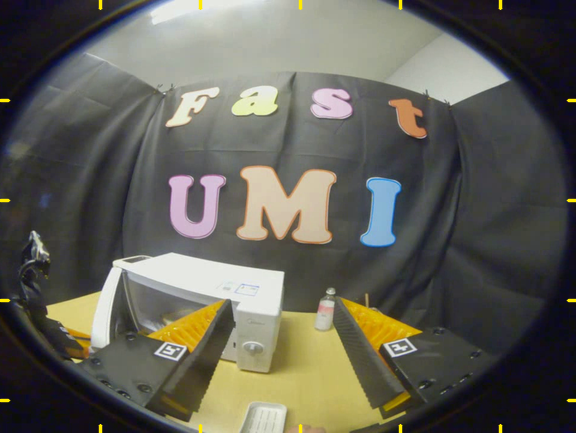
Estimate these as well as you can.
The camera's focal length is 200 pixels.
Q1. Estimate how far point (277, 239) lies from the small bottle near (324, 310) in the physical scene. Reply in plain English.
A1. Between the small bottle near (324, 310) and point (277, 239), the distance is 346 millimetres.

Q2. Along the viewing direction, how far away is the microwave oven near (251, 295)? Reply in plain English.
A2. The z-distance from the camera to the microwave oven near (251, 295) is 379 millimetres.

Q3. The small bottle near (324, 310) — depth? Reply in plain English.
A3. The distance from the camera to the small bottle near (324, 310) is 570 millimetres.

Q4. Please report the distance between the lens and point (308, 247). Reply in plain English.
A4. In camera coordinates, point (308, 247) has a depth of 718 millimetres.

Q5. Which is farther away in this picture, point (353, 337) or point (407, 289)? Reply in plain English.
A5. Of point (353, 337) and point (407, 289), the one with the larger depth is point (407, 289).

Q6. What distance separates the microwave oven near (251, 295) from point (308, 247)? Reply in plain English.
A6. Going straight from the microwave oven near (251, 295) to point (308, 247) covers 377 millimetres.

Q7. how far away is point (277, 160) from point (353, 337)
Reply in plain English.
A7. The distance from point (353, 337) to point (277, 160) is 732 millimetres.

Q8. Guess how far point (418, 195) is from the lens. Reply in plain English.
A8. The picture puts point (418, 195) at a depth of 671 millimetres.

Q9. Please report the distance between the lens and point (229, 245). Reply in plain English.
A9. From where the picture was taken, point (229, 245) is about 739 millimetres away.

